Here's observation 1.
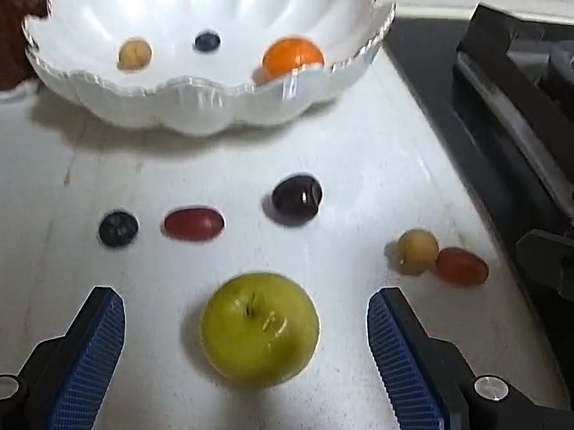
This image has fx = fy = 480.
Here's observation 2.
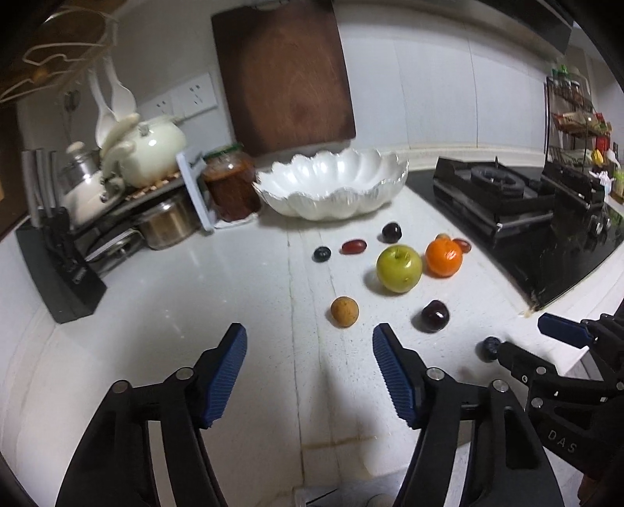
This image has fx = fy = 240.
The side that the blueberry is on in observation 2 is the right.
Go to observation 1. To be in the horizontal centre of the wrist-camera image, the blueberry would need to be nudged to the right.
